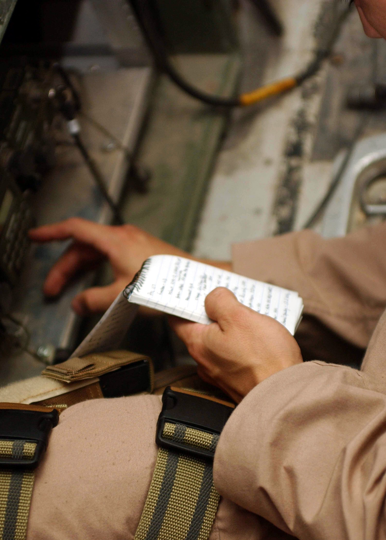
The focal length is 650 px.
<question>what is distance of the point at (267,256) to the camera</question>
<answer>56.6 cm</answer>
<question>How far away from the viewer does the black plastic buckle at (191,418) sit?</question>
<answer>42.8 cm</answer>
<question>I need to know if the spiral-bound notepad at (186,298) is closer than 30 cm to the camera.</question>
<answer>no</answer>
<question>ok so the point at (347,283) and the point at (75,421), which one is further away from the camera in this shot</question>
<answer>the point at (347,283)</answer>
